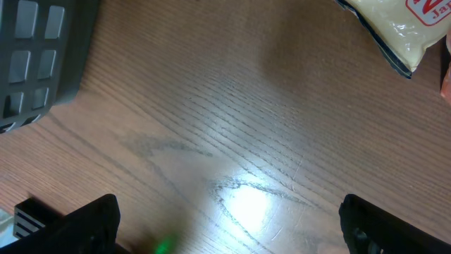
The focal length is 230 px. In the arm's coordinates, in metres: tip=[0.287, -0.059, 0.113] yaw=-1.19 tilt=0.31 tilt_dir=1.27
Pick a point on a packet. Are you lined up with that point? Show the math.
Packet: pixel (407, 24)
Where the gripper would land: (258, 129)
Gap right in the image ≈ 0.088 m
Gap up in the image ≈ 0.082 m
Image right, in the arm's axes = (cos(yaw), sin(yaw)) = (cos(-1.19), sin(-1.19)) = (0.372, -0.928)
Image up, in the arm's axes = (-sin(yaw), cos(yaw)) = (0.928, 0.372)
Move = gap right · image right + gap up · image up = 0.088 · (0.372, -0.928) + 0.082 · (0.928, 0.372) = (0.109, -0.051) m
Target = tip + move = (0.287, -0.059) + (0.109, -0.051) = (0.396, -0.110) m
Length of the move = √(0.109² + (-0.051)²) = 0.120 m
Lined up (within 0.02 m)? 0.120 ≥ 0.02, so no
